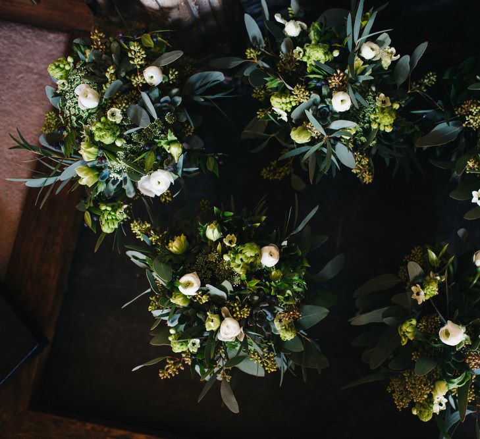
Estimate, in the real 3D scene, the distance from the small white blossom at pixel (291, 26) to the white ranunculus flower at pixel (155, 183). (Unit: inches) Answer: ~12.2 in
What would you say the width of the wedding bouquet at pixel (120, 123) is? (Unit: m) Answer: ~0.287 m
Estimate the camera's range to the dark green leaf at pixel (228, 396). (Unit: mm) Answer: ~744 mm
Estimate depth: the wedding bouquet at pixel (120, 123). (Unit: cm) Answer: ~80.2 cm
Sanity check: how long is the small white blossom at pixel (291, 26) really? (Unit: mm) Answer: ~47 mm
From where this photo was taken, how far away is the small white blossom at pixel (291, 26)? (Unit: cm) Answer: ~80.4 cm
